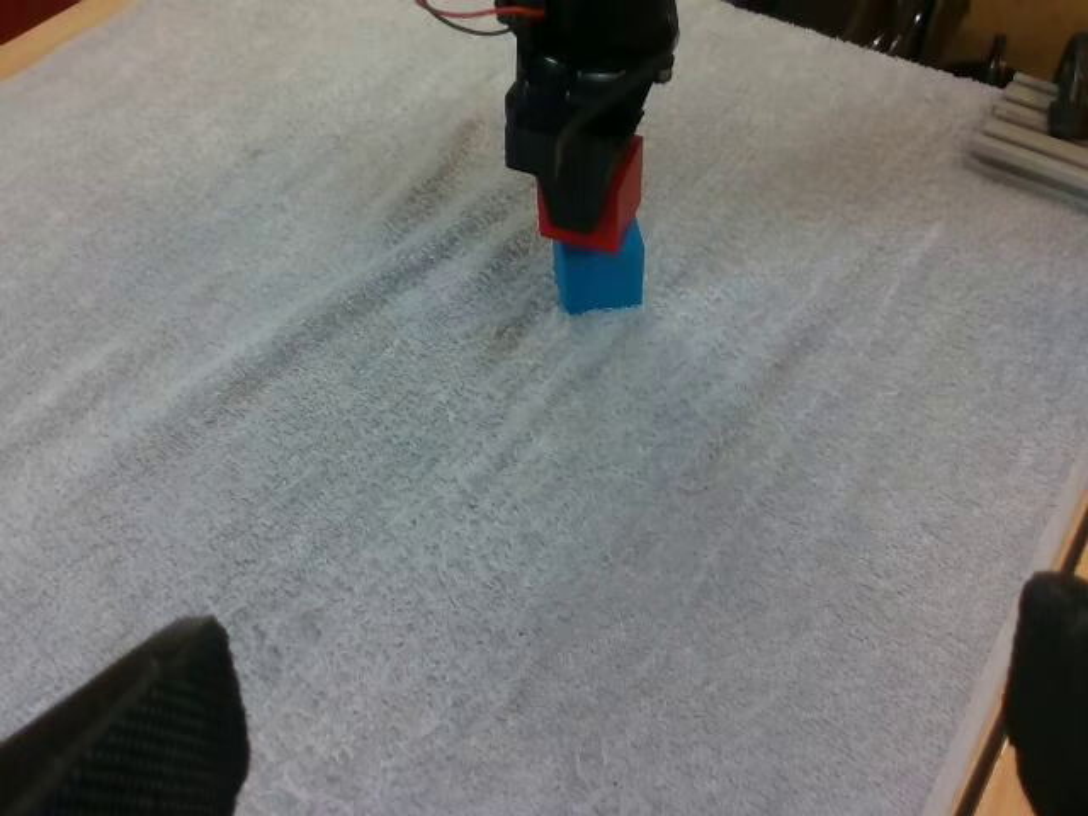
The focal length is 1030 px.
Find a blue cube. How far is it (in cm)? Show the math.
Pixel: (595, 279)
Edge pixels: (555, 277), (642, 262)
Apparent size = √((642 - 555)² + (277 - 262)²) = 88 px
True size ≈ 3.9 cm
Depth = focal length · true size / apparent size = 1030 · 3.9 / 88 = 45.6 cm
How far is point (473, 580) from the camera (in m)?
0.383
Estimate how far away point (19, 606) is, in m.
0.378
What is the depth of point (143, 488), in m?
0.410
